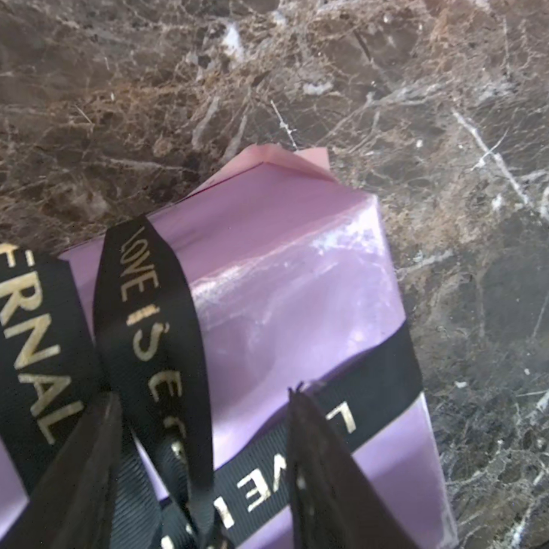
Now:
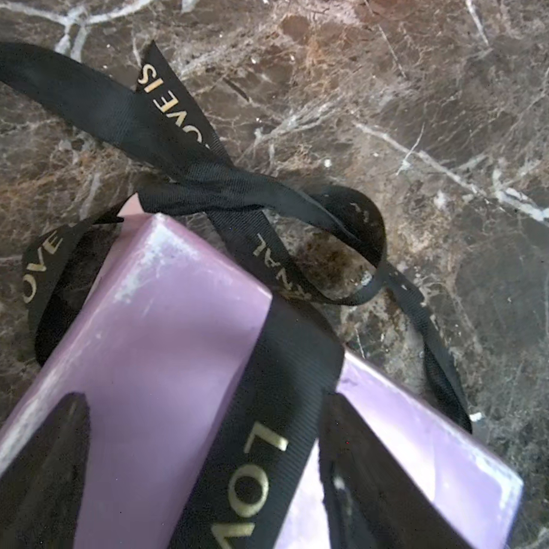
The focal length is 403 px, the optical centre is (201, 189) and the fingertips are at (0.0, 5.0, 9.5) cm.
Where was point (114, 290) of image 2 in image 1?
[312, 236]
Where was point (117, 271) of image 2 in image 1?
[317, 222]
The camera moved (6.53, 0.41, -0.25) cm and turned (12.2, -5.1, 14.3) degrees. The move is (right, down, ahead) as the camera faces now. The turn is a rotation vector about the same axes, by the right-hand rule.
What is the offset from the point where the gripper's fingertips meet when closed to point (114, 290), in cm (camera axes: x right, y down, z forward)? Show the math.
Same point in image 1: (312, 236)
Lens distortion: small
With the camera's turn undone = (312, 236) rotated by (-12.2, 5.1, -14.3) degrees = (377, 292)
Disparity in x = 377 - 114 = 263 px
Pixels from centre = 377 - 201 = 176 px
Depth = (focal length * move right - pixels from centre * move ahead) / disparity = (403 * 6.53 - 176 * (-0.25)) / 263 = (2631.59 - (-44)) / 263 = 2675.59 / 263 = 10.2 cm
Right of the camera ≈ -2.2 cm
Down from the camera ≈ 2.4 cm
Offset = (right, down, depth) - fingertips = (-2.2, 2.4, 10.2) - (0.0, 5.0, 9.5) = (-2.2, -2.6, 0.7) cm
Between the fingers? no
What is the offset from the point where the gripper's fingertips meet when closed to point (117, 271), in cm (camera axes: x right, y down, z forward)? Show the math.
Same point in image 1: (317, 222)
Lens distortion: small
With the camera's turn undone = (317, 222) rotated by (-12.2, 5.1, -14.3) degrees = (377, 276)
Disparity in x = 377 - 117 = 260 px
Pixels from centre = 377 - 201 = 176 px
Depth = (focal length * move right - pixels from centre * move ahead) / disparity = (403 * 6.53 - 176 * (-0.25)) / 260 = (2631.59 - (-44)) / 260 = 2675.59 / 260 = 10.3 cm
Right of the camera = (x - centre x) * depth / focal length = (117 - 201) * 10.3 / 403 = -2.1 cm
Down from the camera = (y - centre y) * depth / focal length = (271 - 189) * 10.3 / 403 = 2.1 cm
Offset = (right, down, depth) - fingertips = (-2.1, 2.1, 10.3) - (0.0, 5.0, 9.5) = (-2.1, -2.9, 0.8) cm
Between the fingers? no
